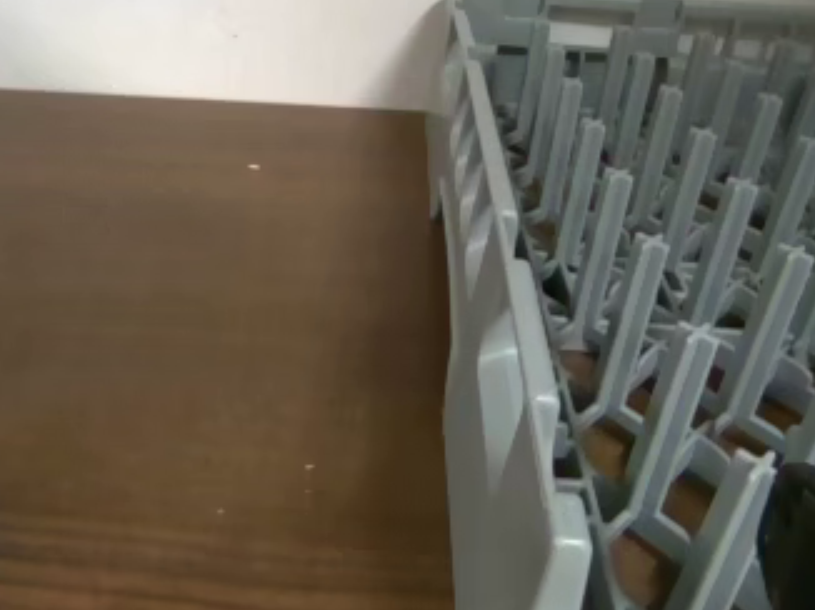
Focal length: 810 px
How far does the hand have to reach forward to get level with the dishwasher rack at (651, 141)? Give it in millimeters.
394 millimeters.
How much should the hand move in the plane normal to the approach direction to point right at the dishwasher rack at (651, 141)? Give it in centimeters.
Right 17.6 centimeters, then down 10.0 centimeters.
